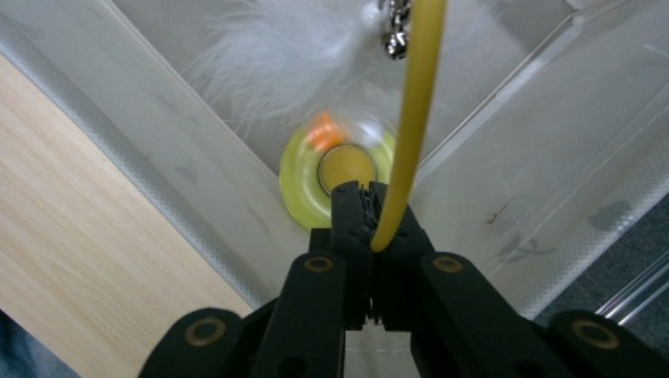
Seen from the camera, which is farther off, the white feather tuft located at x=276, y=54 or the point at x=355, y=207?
The white feather tuft located at x=276, y=54 is deeper.
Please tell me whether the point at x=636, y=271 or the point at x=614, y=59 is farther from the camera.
The point at x=636, y=271, I'd say.
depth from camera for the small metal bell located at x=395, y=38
Estimated at 0.272 meters.
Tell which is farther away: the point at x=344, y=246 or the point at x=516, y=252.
The point at x=516, y=252 is more distant.
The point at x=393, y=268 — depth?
The point at x=393, y=268 sits about 0.080 meters away.
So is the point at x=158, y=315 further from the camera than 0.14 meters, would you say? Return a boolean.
True
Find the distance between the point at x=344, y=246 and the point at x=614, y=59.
0.194 meters
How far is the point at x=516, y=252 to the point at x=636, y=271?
I get 1.169 meters.
